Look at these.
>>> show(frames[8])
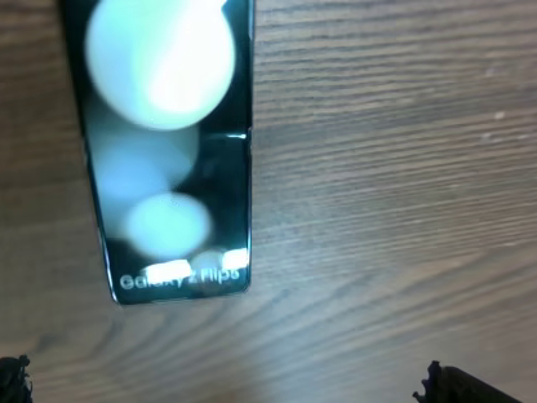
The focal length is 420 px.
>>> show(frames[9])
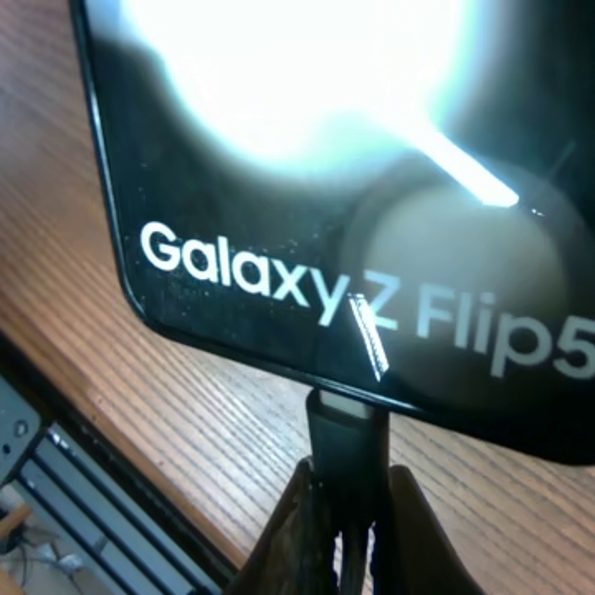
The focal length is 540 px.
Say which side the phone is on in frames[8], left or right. Left.
